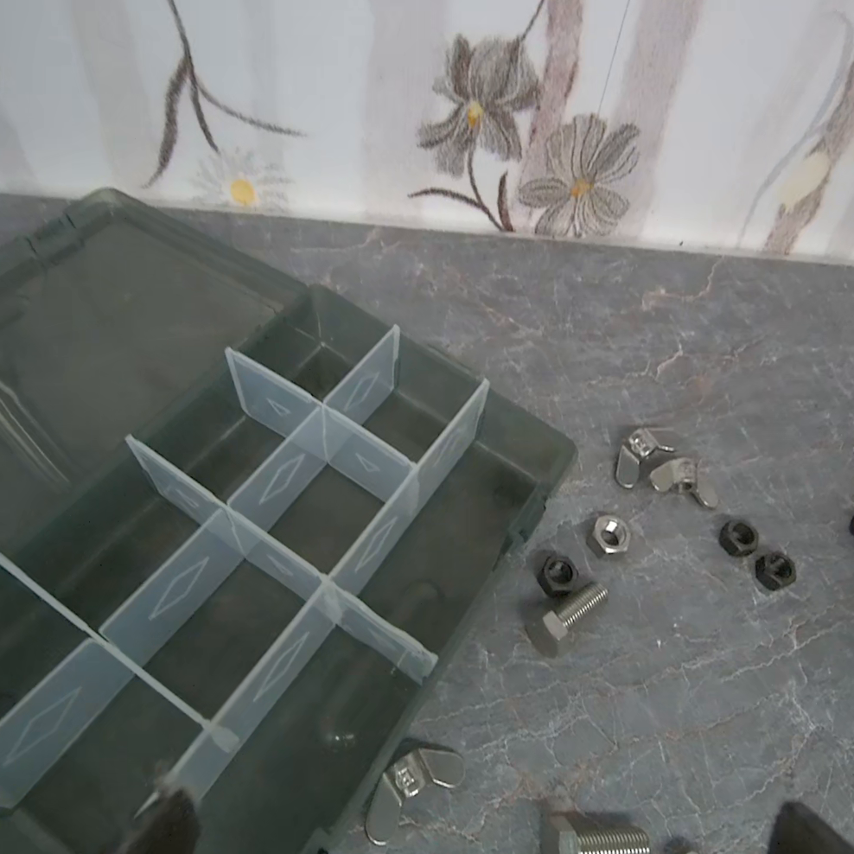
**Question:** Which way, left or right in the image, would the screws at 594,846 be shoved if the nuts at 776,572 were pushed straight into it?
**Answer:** left

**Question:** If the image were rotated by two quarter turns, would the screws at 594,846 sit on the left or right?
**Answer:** left

